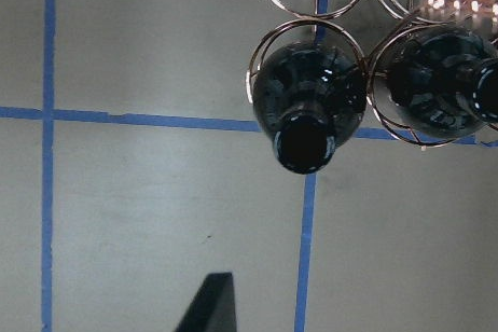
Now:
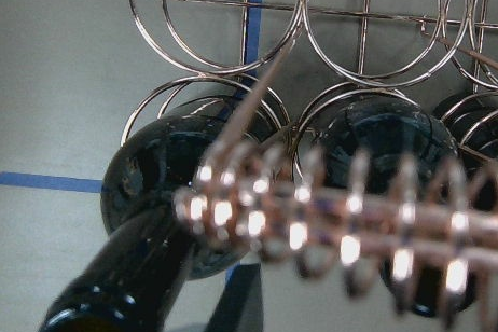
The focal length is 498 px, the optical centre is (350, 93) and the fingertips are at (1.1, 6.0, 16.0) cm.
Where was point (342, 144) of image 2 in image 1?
[415, 60]
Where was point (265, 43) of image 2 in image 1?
[334, 3]
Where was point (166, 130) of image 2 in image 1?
[289, 52]
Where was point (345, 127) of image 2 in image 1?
[416, 48]
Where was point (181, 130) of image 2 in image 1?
[300, 50]
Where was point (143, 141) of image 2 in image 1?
[275, 62]
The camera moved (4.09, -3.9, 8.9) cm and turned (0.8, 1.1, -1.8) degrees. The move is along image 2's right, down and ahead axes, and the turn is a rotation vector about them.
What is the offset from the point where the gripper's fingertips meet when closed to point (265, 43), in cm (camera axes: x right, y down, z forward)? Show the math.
In image 1: (334, 3)
Lens distortion: small
Corrected for the turn = (334, 3) rotated by (-0.8, -1.1, 1.8) degrees = (327, 9)
Parallax in x = 327 - 265 = 62 px
Pixels from centre = 327 - 350 = -23 px
Depth = (focal length * move right - pixels from centre * move ahead) / parallax = (498 * 4.09 - (-23) * 8.9) / 62 = (2036.82 - (-204.7)) / 62 = 2241.52 / 62 = 36.2 cm
Right of the camera = (x - centre x) * depth / focal length = (265 - 350) * 36.2 / 498 = -6.2 cm
Down from the camera = (y - centre y) * depth / focal length = (43 - 93) * 36.2 / 498 = -3.6 cm
From the fingertips = (right, down, depth) - fingertips = (-6.2, -3.6, 36.2) - (1.1, 6.0, 16.0) = (-7.3, -9.6, 20.2) cm
Is that point where the fingertips would close? no
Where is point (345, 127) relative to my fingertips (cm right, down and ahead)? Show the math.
In image 1: (416, 48)
Lens distortion: small
Corrected for the turn = (416, 48) rotated by (-0.8, -1.1, 1.8) degrees = (407, 57)
Parallax in y = 57 - 127 = -70 px
Pixels from centre = 57 - 93 = -36 px
Depth = (focal length * move down - pixels from centre * move ahead) / parallax = (498 * (-3.9) - (-36) * 8.9) / (-70) = (-1942.2 - (-320.4)) / (-70) = -1621.8 / (-70) = 23.2 cm
Right of the camera = (x - centre x) * depth / focal length = (345 - 350) * 23.2 / 498 = -0.2 cm
Down from the camera = (y - centre y) * depth / focal length = (127 - 93) * 23.2 / 498 = 1.6 cm
From the fingertips = (right, down, depth) - fingertips = (-0.2, 1.6, 23.2) - (1.1, 6.0, 16.0) = (-1.3, -4.4, 7.2) cm
Is that point where the fingertips would close? no
